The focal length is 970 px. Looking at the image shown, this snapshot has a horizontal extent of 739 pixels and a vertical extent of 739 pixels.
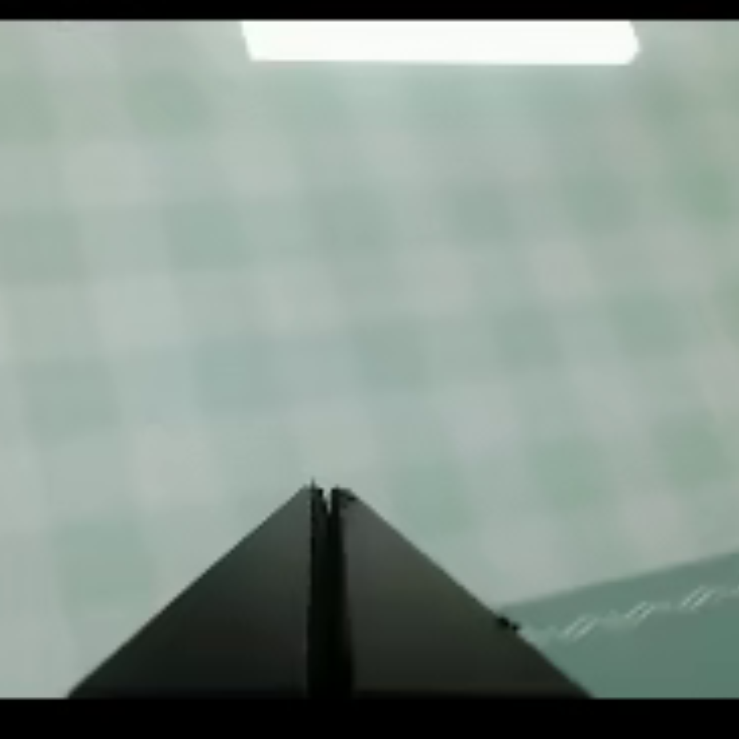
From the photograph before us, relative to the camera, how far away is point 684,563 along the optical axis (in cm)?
48.4

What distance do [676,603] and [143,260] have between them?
304 mm

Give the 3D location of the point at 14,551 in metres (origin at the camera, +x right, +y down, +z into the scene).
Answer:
(-0.145, 0.074, 0.393)

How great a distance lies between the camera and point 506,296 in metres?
0.50

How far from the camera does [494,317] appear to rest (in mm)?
497

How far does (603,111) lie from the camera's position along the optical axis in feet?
1.86

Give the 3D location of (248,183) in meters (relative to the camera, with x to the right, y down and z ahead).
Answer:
(-0.060, -0.091, 0.477)

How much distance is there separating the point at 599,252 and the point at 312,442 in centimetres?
19.9

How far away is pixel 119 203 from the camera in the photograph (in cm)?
45.1

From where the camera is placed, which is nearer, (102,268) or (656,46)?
(102,268)

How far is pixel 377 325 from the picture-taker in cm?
47.5

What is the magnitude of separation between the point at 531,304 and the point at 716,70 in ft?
0.74

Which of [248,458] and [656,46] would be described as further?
[656,46]

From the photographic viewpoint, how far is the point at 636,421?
1.645ft

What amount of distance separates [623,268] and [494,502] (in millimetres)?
158

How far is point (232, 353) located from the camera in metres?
0.45

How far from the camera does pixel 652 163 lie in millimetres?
564

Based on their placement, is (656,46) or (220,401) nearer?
(220,401)

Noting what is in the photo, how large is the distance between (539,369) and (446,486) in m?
0.08

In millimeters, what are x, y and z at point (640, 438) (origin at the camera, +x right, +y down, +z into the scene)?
(138, 35, 499)

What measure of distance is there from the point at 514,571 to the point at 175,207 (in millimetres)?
235
